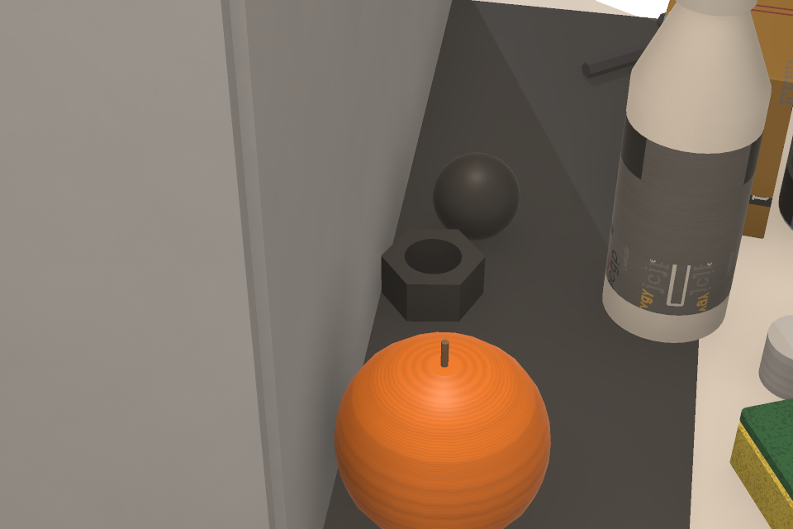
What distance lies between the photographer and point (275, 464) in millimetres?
369

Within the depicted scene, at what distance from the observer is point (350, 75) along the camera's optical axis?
0.43 metres

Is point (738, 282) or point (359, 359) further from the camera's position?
point (738, 282)

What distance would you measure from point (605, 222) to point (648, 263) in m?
0.09

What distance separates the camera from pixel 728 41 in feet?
1.51

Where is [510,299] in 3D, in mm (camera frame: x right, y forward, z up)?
(50, 558, -15)

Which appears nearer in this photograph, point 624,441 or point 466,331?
point 624,441

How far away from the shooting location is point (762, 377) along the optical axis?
1.697 ft

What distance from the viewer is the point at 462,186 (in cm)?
56.6

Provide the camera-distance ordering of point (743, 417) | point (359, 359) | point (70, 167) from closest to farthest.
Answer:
point (70, 167) → point (743, 417) → point (359, 359)

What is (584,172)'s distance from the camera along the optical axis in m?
0.64

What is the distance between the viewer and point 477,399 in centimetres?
41.5

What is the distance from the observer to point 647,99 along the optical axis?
0.48 meters

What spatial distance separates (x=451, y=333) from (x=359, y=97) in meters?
0.09

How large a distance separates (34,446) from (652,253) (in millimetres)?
256

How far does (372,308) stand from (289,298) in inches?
7.20

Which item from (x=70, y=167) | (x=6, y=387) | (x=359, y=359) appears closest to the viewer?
(x=70, y=167)

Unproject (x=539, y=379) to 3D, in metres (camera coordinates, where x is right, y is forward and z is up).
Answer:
(0.058, 0.518, -0.046)

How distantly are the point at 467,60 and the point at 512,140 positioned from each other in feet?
0.28

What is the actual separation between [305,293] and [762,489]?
190 millimetres

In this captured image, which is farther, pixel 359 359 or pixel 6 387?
pixel 359 359

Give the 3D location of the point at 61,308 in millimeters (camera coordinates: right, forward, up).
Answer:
(-87, 335, -12)

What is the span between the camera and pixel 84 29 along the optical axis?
0.925ft
